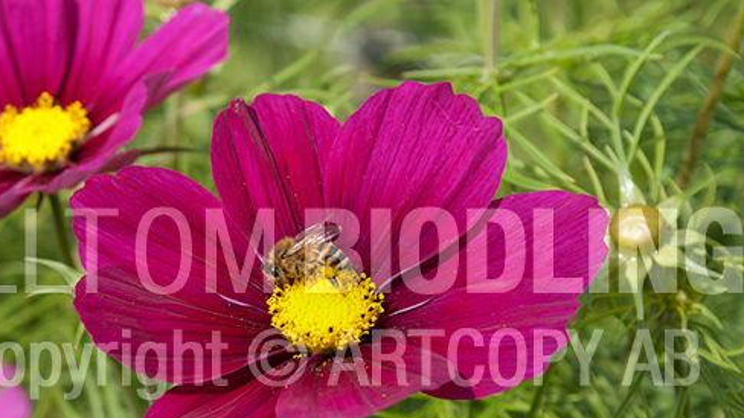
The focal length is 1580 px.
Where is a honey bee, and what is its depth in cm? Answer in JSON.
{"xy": [307, 257], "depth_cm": 23.9}
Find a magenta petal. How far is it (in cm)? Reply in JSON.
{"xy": [517, 307], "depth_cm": 21.5}
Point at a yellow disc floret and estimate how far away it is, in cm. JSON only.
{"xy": [325, 310], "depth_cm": 23.3}
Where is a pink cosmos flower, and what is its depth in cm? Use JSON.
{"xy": [314, 316], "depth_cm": 23.3}
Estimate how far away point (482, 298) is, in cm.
22.2
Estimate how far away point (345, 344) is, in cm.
23.0
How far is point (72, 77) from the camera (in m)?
0.269
